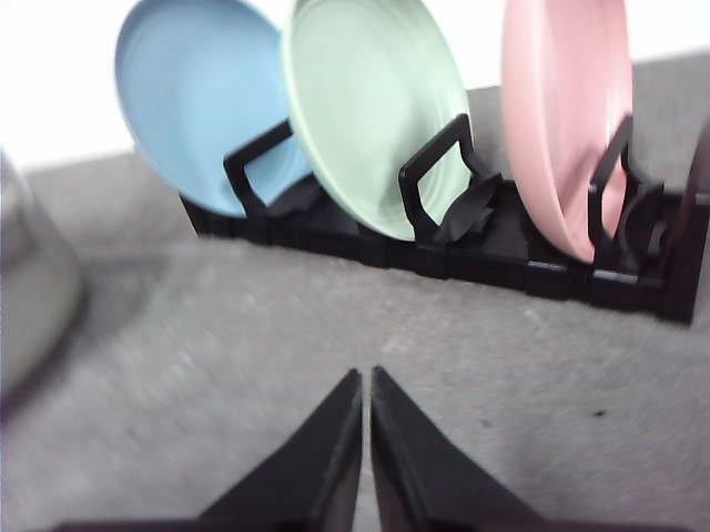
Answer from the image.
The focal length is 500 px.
Taking depth into account, what's the distance between the blue plate located at <194, 100> and the black rack located at <444, 237> in millimetres? Tell me briefly.
Close to 258 mm.
Relative to the camera, is the pink plate located at <560, 116> farther off than the blue plate located at <194, 100>?
No.
Guess how far the black rack located at <444, 237> is from the lens. In millimetres, please. Tell me briefly.
The camera is 342 mm from the black rack located at <444, 237>.
Please tell me the depth of the surface at <440, 232> as seen from the camera. In millimetres, please. Tell me briefly.
Maybe 345 mm.
So how far away from us is the surface at <264, 294> in this picture in millimetres? Tell me briefly.
It's 376 mm away.
Checking: how far is the surface at <524, 34> from my camera right now in millimetres? Tell me briefly.
Approximately 213 mm.
